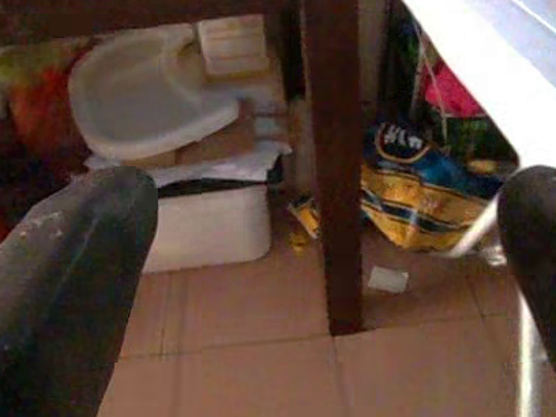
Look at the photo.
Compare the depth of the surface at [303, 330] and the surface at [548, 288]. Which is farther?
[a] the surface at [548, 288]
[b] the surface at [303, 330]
b
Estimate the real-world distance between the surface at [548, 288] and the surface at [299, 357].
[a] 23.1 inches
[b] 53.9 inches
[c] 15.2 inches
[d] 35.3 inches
d
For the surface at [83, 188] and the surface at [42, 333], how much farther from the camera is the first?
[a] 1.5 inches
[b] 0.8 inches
b
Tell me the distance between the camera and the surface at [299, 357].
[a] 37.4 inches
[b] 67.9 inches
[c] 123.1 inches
a
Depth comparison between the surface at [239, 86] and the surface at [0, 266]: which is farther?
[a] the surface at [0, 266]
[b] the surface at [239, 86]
b
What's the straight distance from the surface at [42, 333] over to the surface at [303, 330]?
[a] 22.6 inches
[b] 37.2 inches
b
